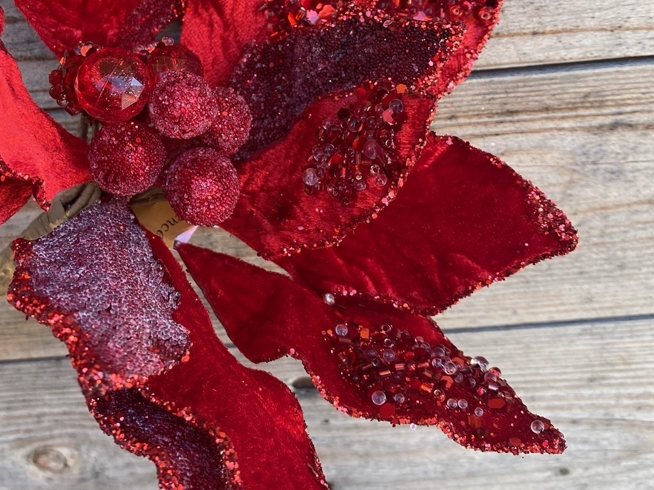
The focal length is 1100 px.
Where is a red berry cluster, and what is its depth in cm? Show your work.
Pixel: (157, 127)
Opposite edges: (69, 54), (237, 193)
Size in pixels = √((237 − 69)² + (193 − 54)²) = 218 px
True size ≈ 6.4 cm
Distance from the camera = focal length × true size ÷ size in pixels = 1100 × 6.4 ÷ 218 = 32.3 cm
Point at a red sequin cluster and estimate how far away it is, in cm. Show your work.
Pixel: (428, 383)
Opposite edges: (326, 332), (554, 437)
Size in pixels = √((554 − 326)² + (437 − 332)²) = 251 px
True size ≈ 7.6 cm
Distance from the camera = focal length × true size ÷ size in pixels = 1100 × 7.6 ÷ 251 = 33.3 cm
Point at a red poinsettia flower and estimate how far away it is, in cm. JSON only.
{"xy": [217, 152], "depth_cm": 32.6}
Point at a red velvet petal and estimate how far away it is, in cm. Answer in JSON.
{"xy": [188, 402], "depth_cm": 31.2}
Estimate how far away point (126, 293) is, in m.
0.309
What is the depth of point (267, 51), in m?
0.350
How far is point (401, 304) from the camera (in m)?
0.344
